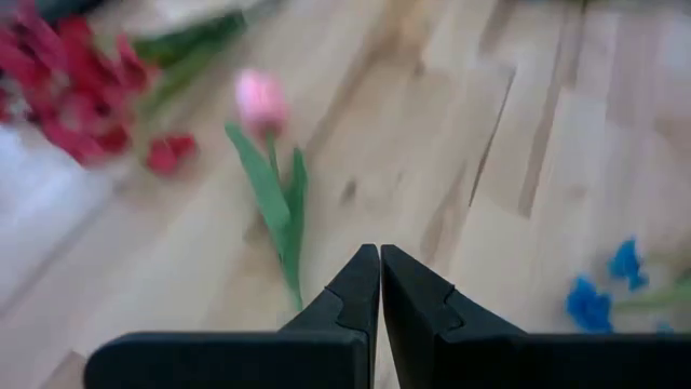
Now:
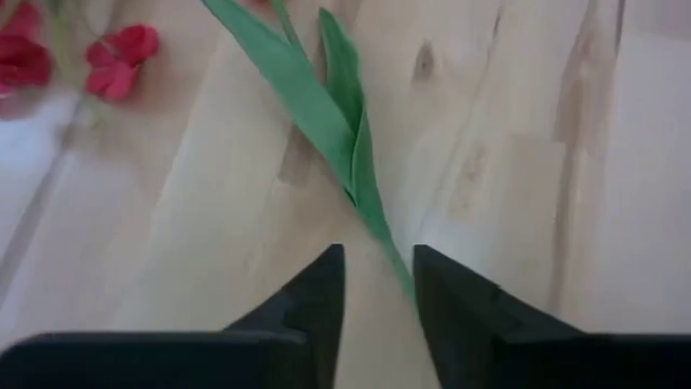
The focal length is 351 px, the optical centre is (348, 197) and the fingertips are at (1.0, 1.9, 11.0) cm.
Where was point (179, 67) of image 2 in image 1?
[203, 161]
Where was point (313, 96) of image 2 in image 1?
[274, 195]
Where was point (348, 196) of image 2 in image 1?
[279, 257]
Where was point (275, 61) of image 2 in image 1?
[258, 171]
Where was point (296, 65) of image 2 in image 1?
[268, 177]
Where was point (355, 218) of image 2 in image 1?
[281, 273]
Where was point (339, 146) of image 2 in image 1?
[282, 227]
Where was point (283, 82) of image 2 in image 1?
[258, 184]
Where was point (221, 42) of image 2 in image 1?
[230, 154]
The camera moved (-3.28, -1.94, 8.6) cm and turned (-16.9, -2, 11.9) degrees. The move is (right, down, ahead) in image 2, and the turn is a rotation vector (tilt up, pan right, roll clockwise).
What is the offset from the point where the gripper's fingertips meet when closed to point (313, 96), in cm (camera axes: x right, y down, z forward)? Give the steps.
In image 1: (274, 195)
Lens distortion: small
Corrected for the turn = (274, 195) rotated by (16.9, 2, -11.9) degrees = (274, 104)
Disparity in x = 274 - 313 = -39 px
Pixels from centre = 274 - 348 = -74 px
Depth = (focal length * move right - pixels from centre * move ahead) / disparity = (351 * (-3.28) - (-74) * 8.6) / (-39) = (-1151.28 - (-636.4)) / (-39) = -514.88 / (-39) = 13.2 cm
Right of the camera = (x - centre x) * depth / focal length = (313 - 348) * 13.2 / 351 = -1.3 cm
Down from the camera = (y - centre y) * depth / focal length = (96 - 197) * 13.2 / 351 = -3.8 cm
From the fingertips = (right, down, depth) - fingertips = (-1.3, -3.8, 13.2) - (1.0, 1.9, 11.0) = (-2.3, -5.7, 2.2) cm
Is that point where the fingertips would close? no
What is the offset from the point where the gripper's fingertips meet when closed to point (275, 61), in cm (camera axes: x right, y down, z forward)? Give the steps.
In image 1: (258, 171)
Lens distortion: small
Corrected for the turn = (258, 171) rotated by (16.9, 2, -11.9) degrees = (251, 82)
Disparity in x = 251 - 275 = -24 px
Pixels from centre = 251 - 348 = -97 px
Depth = (focal length * move right - pixels from centre * move ahead) / disparity = (351 * (-3.28) - (-97) * 8.6) / (-24) = (-1151.28 - (-834.2)) / (-24) = -317.08 / (-24) = 13.2 cm
Right of the camera = (x - centre x) * depth / focal length = (275 - 348) * 13.2 / 351 = -2.7 cm
Down from the camera = (y - centre y) * depth / focal length = (61 - 197) * 13.2 / 351 = -5.1 cm
From the fingertips = (right, down, depth) - fingertips = (-2.7, -5.1, 13.2) - (1.0, 1.9, 11.0) = (-3.7, -7.0, 2.2) cm
Is that point where the fingertips would close? no
